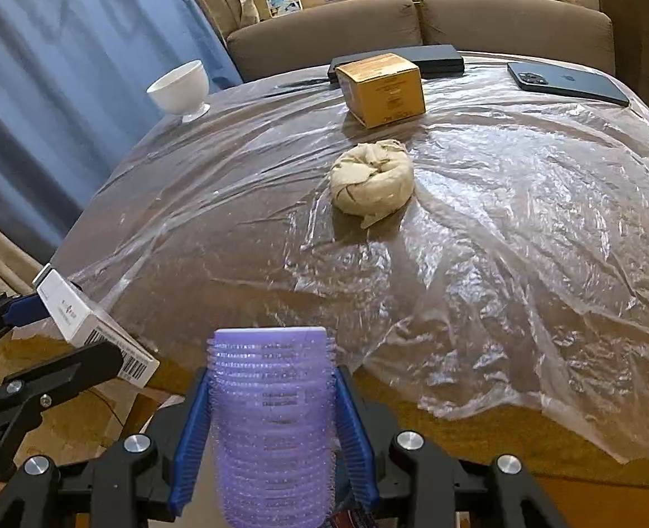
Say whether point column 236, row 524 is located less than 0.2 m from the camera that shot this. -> yes
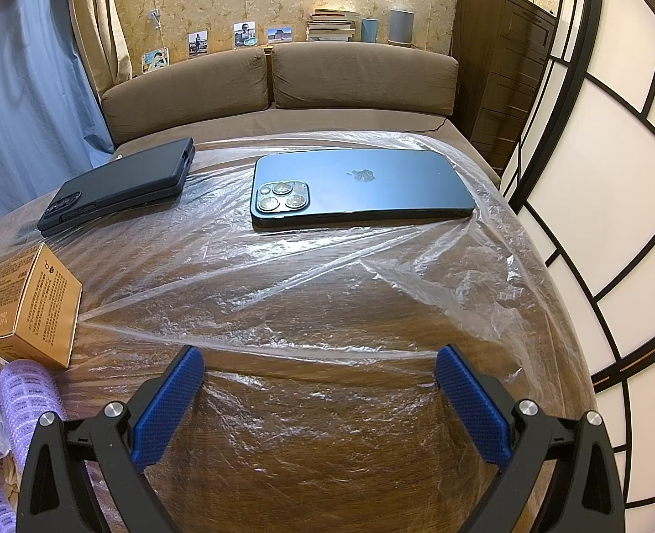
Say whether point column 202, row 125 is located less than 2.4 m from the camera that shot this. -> yes
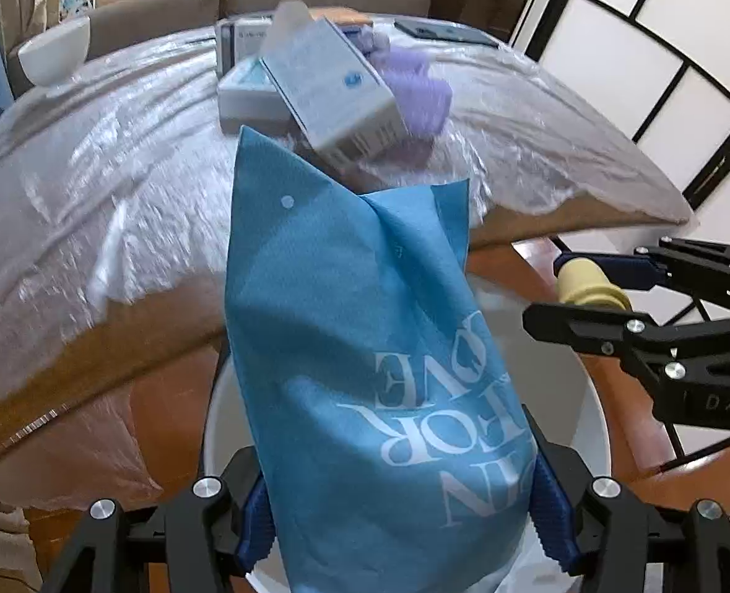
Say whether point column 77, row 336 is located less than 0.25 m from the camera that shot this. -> yes
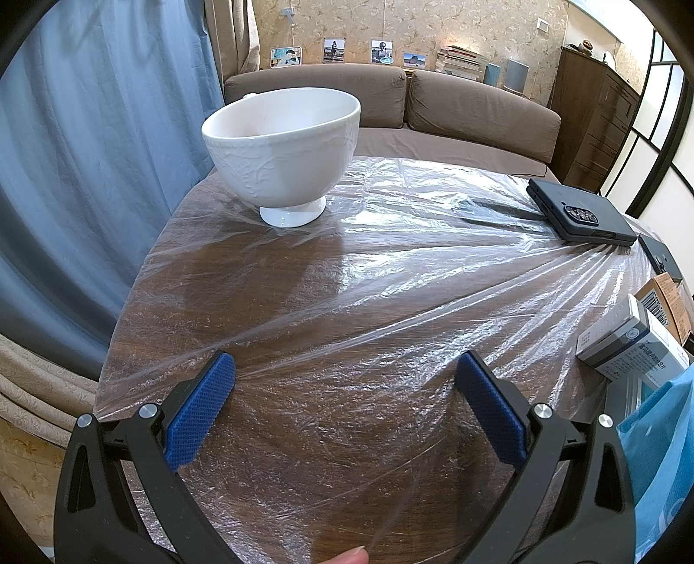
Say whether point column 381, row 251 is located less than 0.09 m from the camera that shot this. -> no
